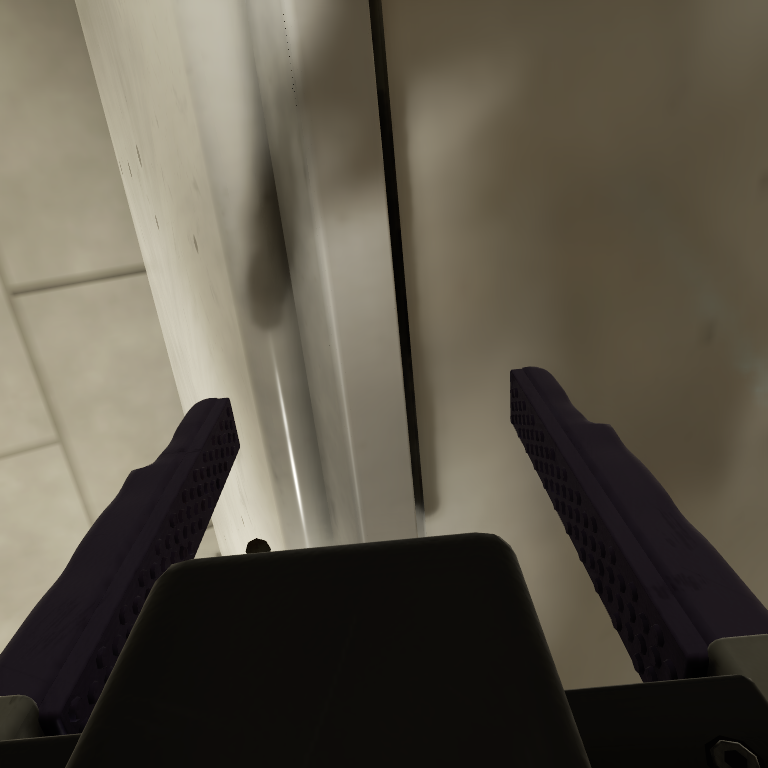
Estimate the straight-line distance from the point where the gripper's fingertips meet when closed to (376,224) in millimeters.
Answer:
55

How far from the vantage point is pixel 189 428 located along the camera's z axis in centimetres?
14.7

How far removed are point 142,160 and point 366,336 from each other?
0.879 ft

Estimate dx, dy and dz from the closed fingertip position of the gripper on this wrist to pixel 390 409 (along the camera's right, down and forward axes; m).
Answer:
(0.006, 0.001, 0.027)

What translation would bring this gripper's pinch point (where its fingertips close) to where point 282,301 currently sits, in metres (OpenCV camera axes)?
(-0.032, -0.036, 0.033)

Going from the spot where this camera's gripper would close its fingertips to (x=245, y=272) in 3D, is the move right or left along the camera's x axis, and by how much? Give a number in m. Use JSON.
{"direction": "left", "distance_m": 0.044}

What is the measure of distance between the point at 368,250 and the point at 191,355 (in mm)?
274

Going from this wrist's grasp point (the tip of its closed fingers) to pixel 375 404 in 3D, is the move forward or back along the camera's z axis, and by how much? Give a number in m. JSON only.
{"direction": "forward", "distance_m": 0.024}

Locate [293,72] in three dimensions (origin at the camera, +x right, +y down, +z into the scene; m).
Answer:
(-0.024, -0.082, 0.150)

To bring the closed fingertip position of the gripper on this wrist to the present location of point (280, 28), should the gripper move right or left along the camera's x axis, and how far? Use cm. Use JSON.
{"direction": "left", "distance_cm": 2.4}

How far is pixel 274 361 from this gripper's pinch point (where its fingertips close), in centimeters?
5.7

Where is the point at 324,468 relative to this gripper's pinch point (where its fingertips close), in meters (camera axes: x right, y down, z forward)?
(-0.020, 0.026, 0.059)

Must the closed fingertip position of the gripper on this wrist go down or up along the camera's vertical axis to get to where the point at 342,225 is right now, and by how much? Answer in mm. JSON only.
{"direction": "up", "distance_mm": 54}

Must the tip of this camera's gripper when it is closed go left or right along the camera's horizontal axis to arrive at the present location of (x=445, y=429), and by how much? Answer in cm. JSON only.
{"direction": "right", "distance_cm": 3.1}

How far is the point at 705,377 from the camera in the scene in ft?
1.100

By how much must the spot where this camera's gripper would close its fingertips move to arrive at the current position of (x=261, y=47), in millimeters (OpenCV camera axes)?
(-32, -105, -3)

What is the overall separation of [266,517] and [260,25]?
203 mm

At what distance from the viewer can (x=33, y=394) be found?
2.361 feet

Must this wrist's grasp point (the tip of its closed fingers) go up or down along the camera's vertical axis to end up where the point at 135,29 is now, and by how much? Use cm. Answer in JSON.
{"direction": "up", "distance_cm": 16.1}

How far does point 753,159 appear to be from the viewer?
0.295m
